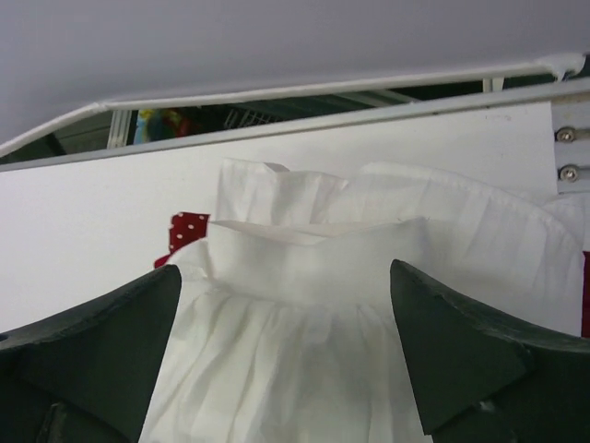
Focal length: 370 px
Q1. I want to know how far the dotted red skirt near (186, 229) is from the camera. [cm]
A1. 28.5

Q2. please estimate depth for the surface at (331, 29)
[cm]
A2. 27.4

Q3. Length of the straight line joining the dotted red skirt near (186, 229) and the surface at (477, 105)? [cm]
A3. 24.9

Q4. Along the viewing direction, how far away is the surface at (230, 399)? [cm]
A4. 18.1

